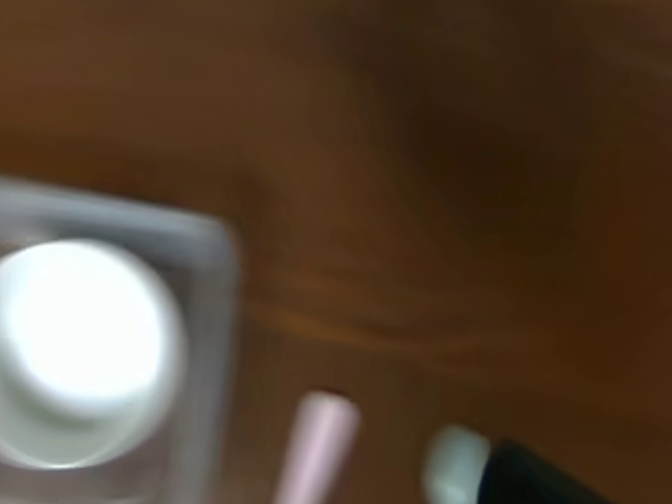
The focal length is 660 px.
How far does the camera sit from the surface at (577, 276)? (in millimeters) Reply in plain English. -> In this image, the depth of the surface at (577, 276) is roughly 464 mm.
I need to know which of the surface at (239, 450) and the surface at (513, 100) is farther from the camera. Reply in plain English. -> In this photo, of the surface at (239, 450) and the surface at (513, 100), the more distant one is the surface at (513, 100).
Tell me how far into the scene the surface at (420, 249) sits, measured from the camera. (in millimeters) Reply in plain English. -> The z-distance from the camera to the surface at (420, 249) is 446 mm.
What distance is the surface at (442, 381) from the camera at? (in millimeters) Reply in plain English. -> The estimated depth of the surface at (442, 381) from the camera is 434 mm.
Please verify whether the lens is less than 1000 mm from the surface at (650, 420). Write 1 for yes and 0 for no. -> 1
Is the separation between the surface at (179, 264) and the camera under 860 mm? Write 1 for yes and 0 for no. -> 1
